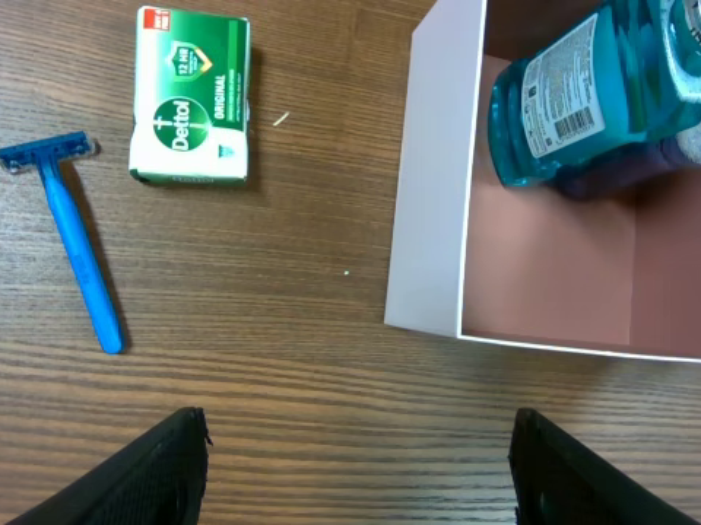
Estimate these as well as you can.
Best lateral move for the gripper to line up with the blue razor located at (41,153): left.
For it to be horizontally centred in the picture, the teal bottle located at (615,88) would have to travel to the left.
